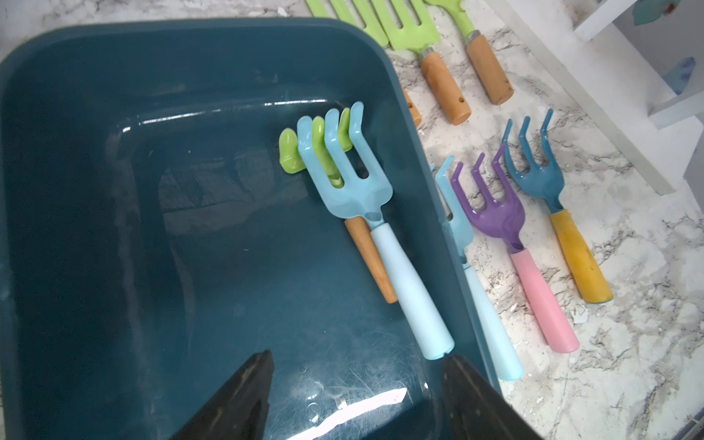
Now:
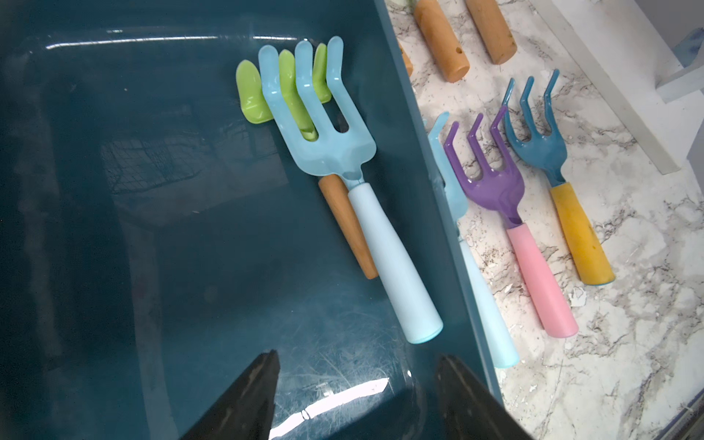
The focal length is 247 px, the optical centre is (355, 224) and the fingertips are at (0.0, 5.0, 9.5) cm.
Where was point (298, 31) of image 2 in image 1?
[324, 93]
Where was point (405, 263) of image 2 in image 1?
[420, 289]
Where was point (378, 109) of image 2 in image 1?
[392, 156]
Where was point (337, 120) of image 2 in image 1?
[357, 165]
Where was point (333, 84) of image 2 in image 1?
[354, 137]
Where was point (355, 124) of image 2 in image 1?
[374, 171]
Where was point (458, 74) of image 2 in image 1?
[461, 119]
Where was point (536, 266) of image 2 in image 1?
[537, 287]
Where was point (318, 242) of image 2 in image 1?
[344, 271]
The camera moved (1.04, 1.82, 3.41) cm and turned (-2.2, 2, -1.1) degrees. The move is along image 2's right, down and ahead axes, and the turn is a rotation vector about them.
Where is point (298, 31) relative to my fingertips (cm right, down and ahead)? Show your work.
Match in image 1: (324, 93)
Lens distortion: small
Corrected for the turn = (324, 93) rotated by (2.2, -2, 1.1) degrees = (317, 79)
Parallax in y = 79 - 31 = 48 px
Pixels from centre = 79 - 224 = -145 px
Depth = (focal length * move down - pixels from centre * move ahead) / parallax = (247 * 1.82 - (-145) * 3.41) / 48 = (449.54 - (-494.45)) / 48 = 943.99 / 48 = 19.7 cm
Right of the camera: about -4.5 cm
Down from the camera: about -14.5 cm
Offset = (right, down, depth) - fingertips = (-4.5, -14.5, 19.7) - (0.0, 5.0, 9.5) = (-4.5, -19.5, 10.2) cm
Between the fingers? no
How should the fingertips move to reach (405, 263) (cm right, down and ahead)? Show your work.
Match in image 1: (420, 289)
Lens distortion: small, but non-square pixels can throw off triangulation
Depth: about 16.0 cm
Right of the camera = (x - centre x) * depth / focal length = (405 - 355) * 16.0 / 247 = 3.2 cm
Down from the camera = (y - centre y) * depth / focal length = (263 - 224) * 16.0 / 247 = 2.5 cm
Offset = (right, down, depth) - fingertips = (3.2, 2.5, 16.0) - (0.0, 5.0, 9.5) = (3.2, -2.5, 6.5) cm
Between the fingers? no
